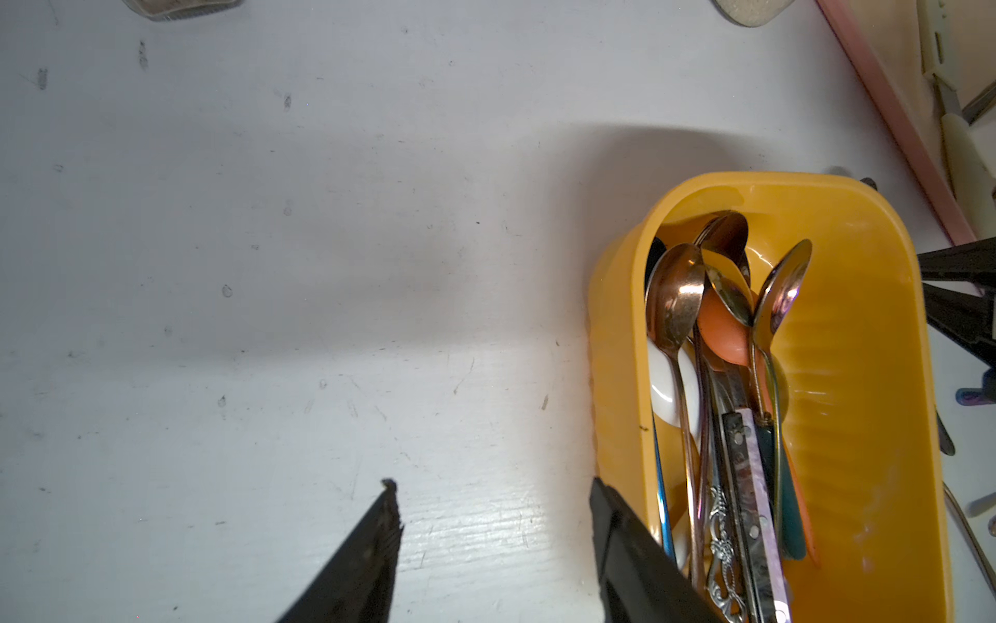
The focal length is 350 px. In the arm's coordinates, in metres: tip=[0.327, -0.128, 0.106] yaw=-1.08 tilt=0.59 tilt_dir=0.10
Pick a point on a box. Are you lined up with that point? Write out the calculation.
Box: at (863, 335)
Going straight down, the gripper lands at: (452, 420)
Error right in the image ≈ 0.221 m
Error up in the image ≈ 0.041 m
Image right, in the arm's axes = (cos(yaw), sin(yaw)) = (cos(-1.08), sin(-1.08)) = (0.471, -0.882)
Image up, in the arm's axes = (-sin(yaw), cos(yaw)) = (0.882, 0.471)
Move = error right × image right + error up × image up = 0.221 × (0.471, -0.882) + 0.041 × (0.882, 0.471) = (0.140, -0.176) m
Target = tip + move = (0.327, -0.128) + (0.140, -0.176) = (0.467, -0.304) m
Length of the move = √(0.140² + (-0.176)²) = 0.225 m
Lined up (within 0.02 m)? 0.225 ≥ 0.02, so no
